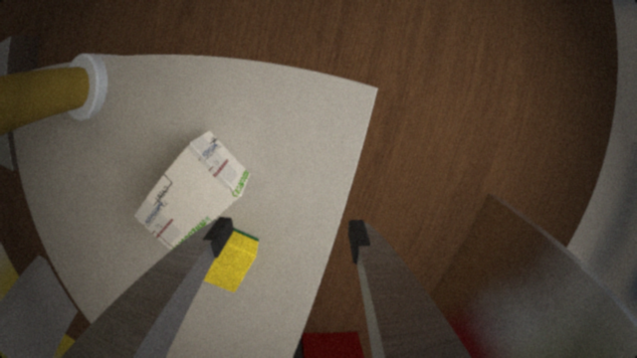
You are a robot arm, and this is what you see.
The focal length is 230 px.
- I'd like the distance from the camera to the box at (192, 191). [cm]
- 19.3 cm
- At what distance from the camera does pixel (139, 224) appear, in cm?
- 25.8 cm
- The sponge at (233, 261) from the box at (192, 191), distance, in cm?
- 10.9 cm
